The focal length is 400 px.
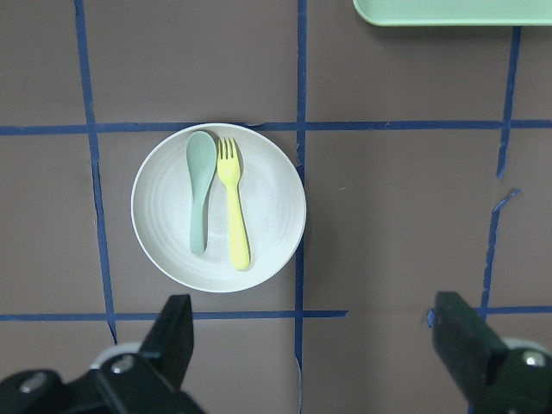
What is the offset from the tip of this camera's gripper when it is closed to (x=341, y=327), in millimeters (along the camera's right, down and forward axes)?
(65, 118, 362)

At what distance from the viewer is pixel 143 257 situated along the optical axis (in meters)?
0.497

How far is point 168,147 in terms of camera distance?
446 mm

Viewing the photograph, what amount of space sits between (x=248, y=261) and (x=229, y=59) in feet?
0.761

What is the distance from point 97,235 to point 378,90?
37.2 cm

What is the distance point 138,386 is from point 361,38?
0.434 m

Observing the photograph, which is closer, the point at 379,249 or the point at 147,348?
the point at 147,348

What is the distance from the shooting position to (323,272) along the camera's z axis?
19.89 inches

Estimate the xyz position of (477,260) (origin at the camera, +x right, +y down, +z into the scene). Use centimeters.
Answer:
(24.3, 6.9, 50.5)

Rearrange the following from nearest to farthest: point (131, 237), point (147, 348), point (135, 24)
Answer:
point (147, 348), point (135, 24), point (131, 237)

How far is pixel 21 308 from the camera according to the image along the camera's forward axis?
0.504 meters

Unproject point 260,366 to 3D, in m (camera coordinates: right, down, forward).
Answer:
(-0.029, 0.213, 0.532)

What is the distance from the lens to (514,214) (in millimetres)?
493

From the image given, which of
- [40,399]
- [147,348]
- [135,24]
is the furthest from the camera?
[135,24]

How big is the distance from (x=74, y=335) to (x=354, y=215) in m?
0.386

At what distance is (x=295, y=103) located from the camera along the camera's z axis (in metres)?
0.458

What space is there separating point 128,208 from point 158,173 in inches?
2.56

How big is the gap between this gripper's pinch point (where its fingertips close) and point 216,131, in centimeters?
32.2

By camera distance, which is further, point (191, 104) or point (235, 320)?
point (235, 320)

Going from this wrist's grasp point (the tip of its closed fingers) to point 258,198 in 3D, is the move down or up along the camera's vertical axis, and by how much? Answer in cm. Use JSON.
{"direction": "up", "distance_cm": 4.7}

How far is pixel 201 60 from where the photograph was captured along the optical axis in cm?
44.4

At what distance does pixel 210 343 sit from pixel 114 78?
342 millimetres

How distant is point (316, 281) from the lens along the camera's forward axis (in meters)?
0.507

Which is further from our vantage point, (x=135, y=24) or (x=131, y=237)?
(x=131, y=237)

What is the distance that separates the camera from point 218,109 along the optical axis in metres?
0.458

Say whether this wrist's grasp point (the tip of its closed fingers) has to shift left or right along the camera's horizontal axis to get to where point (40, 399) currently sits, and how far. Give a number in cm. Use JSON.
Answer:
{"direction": "left", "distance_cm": 6.4}

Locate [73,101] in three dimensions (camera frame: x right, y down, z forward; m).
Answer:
(-0.234, -0.117, 0.450)
